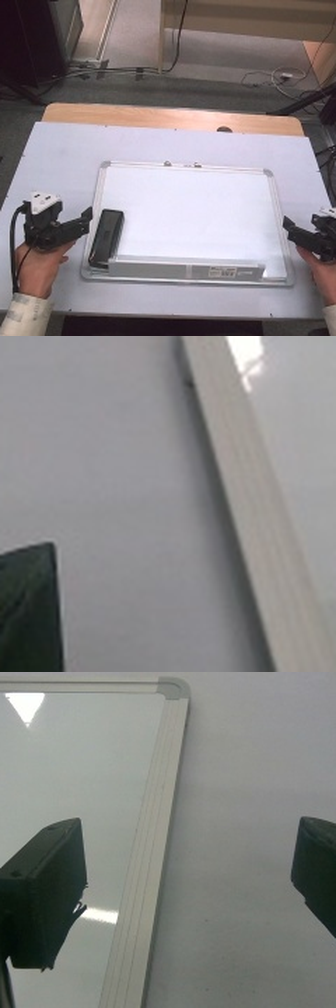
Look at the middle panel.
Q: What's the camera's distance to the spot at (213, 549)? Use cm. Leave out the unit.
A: 20.0
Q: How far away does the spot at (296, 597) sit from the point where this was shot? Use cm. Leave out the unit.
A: 17.9
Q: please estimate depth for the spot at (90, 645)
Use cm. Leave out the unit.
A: 17.8
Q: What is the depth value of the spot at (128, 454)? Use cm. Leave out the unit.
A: 22.2
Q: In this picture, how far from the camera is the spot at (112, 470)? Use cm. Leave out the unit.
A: 21.7
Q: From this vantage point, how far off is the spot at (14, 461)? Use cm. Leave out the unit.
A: 21.6
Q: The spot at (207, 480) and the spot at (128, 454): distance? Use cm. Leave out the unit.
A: 2.7
